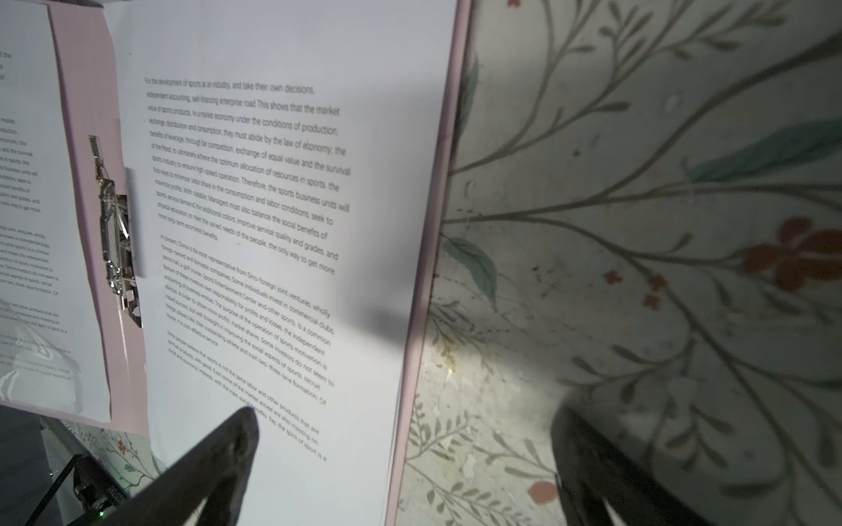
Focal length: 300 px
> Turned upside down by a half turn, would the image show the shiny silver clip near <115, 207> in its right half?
yes
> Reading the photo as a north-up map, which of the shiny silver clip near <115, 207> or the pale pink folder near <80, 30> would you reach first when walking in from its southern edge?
the shiny silver clip
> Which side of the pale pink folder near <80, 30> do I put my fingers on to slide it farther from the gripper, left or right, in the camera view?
right
